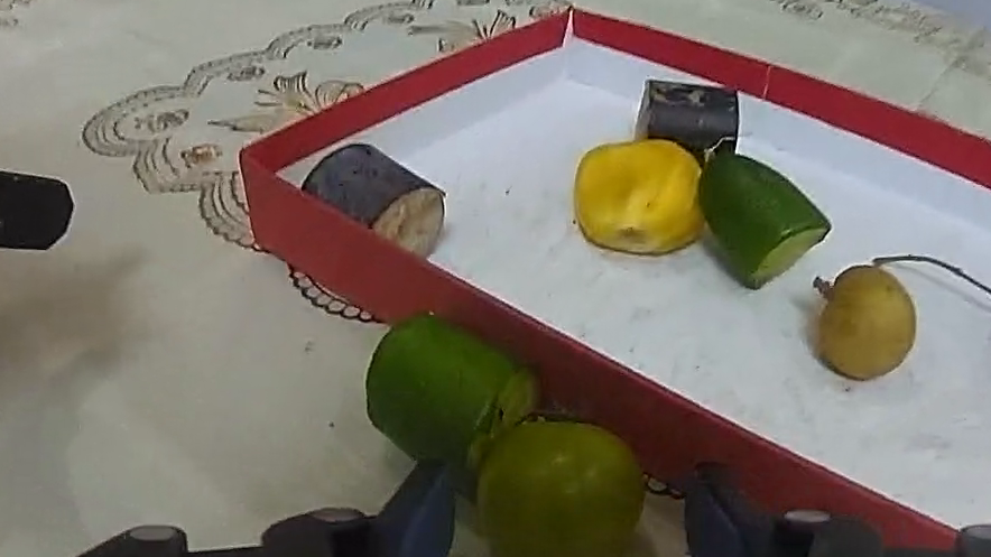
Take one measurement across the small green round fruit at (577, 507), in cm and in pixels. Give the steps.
Real size ≈ 3.0 cm
Endpoints: (476, 500), (641, 512)
Apparent size = √((641 − 476)² + (512 − 500)²) = 165 px
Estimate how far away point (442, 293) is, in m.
0.205
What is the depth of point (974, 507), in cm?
19.4
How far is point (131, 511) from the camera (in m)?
0.173
